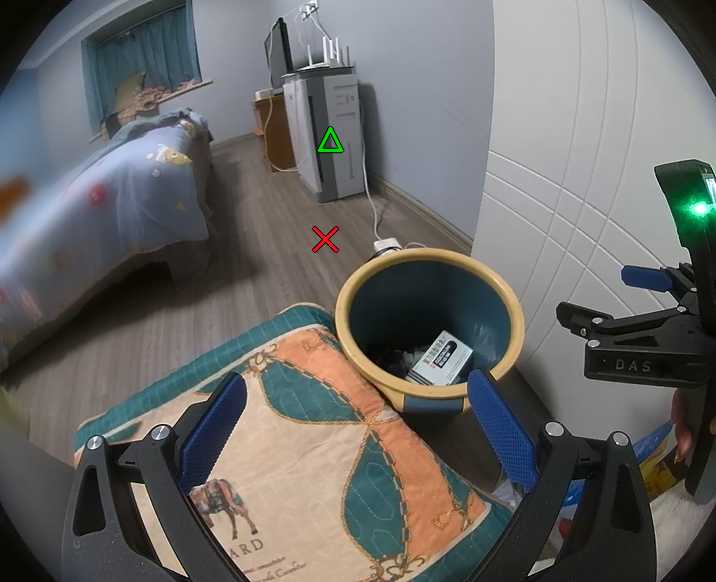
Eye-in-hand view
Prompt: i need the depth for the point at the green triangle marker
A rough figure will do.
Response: about 100cm

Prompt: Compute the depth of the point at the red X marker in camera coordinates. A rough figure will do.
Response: about 97cm

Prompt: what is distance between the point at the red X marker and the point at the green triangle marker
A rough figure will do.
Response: about 44cm

